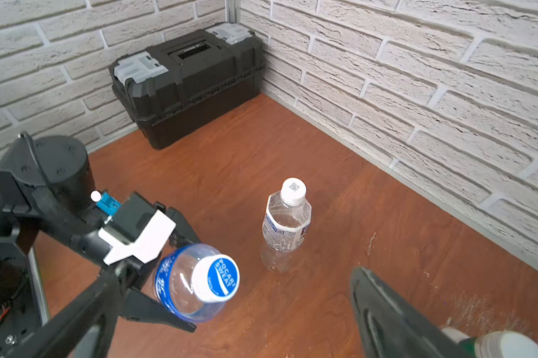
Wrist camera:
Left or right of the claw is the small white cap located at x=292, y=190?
My answer: right.
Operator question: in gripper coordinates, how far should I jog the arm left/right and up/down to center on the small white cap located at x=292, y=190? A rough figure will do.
Move 7 centimetres to the right and 9 centimetres down.
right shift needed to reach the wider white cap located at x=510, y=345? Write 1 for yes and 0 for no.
1
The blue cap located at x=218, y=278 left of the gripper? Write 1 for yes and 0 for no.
1
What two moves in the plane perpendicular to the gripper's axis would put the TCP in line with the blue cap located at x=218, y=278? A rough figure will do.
Aligning the claw with the blue cap located at x=218, y=278 in the gripper's own frame takes 1 centimetre to the left and 6 centimetres down.
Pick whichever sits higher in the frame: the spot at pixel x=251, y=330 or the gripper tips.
In the frame, the gripper tips appear higher than the spot at pixel x=251, y=330.
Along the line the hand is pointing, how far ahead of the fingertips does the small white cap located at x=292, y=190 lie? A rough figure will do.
Still 18 centimetres.
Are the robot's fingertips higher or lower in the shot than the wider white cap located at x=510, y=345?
In the shot, the robot's fingertips appear higher than the wider white cap located at x=510, y=345.
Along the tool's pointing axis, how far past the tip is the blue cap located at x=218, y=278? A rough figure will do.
Something like 5 centimetres.
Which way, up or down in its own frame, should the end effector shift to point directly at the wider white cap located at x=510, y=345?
The gripper should go down.
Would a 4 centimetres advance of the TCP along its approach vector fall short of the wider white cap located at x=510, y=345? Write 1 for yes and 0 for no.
1
